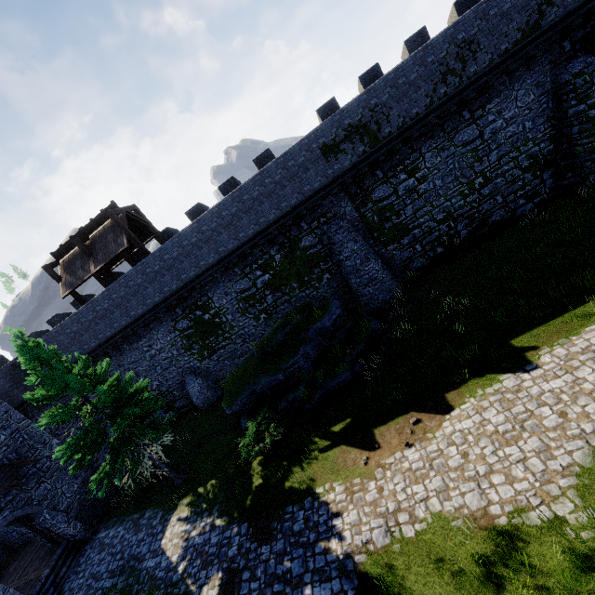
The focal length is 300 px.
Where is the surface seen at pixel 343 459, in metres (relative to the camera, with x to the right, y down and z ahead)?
(1.74, 6.12, 11.22)

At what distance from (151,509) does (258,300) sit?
12.6 meters

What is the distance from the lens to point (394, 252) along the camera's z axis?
1817 centimetres

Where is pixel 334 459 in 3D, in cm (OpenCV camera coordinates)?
(141, 625, 1145)

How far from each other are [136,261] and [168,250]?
6.49m

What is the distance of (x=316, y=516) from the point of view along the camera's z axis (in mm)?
9859

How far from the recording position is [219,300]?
19.5 metres

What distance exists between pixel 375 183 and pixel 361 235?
291 cm

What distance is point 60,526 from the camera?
16516 mm

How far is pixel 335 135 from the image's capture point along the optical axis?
49.9 ft

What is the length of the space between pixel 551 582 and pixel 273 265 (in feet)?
52.9

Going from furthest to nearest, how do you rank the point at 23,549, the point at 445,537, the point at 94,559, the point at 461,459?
the point at 23,549 → the point at 94,559 → the point at 461,459 → the point at 445,537

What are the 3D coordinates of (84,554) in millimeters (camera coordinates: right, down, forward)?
(-11497, 13852, 16031)

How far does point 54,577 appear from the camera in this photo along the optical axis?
15406mm

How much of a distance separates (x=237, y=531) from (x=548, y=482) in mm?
10136

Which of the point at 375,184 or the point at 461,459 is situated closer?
the point at 461,459

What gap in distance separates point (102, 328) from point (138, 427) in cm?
899

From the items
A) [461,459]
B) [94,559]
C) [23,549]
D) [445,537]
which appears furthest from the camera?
[23,549]

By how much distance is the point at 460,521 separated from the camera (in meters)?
7.59

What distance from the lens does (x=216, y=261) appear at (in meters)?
17.8

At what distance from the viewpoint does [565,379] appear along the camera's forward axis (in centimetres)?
870

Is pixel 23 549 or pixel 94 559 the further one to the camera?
pixel 23 549

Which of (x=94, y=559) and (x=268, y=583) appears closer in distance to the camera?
(x=268, y=583)
